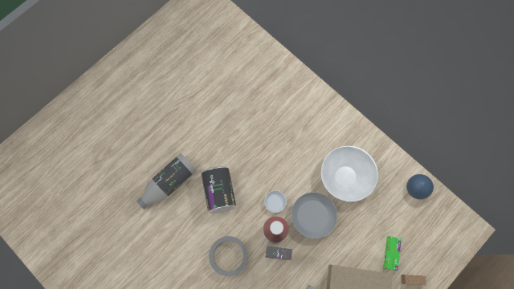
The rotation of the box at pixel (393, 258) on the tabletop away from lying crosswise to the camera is 78°.
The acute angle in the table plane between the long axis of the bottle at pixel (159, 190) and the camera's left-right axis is 44°.
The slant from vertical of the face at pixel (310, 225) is 90°.
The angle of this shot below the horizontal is 75°.
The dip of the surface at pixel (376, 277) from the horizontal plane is 0°.
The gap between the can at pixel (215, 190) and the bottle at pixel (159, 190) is 2 cm.
